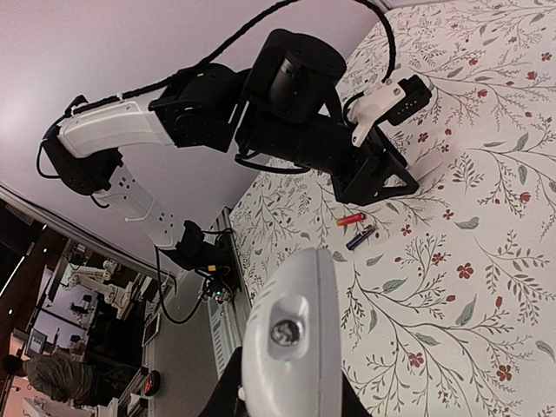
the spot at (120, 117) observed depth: 277 millimetres
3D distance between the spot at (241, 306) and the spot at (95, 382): 3033 millimetres
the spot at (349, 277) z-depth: 358 millimetres
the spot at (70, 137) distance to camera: 307 millimetres
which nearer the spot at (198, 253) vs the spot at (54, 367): The spot at (198, 253)
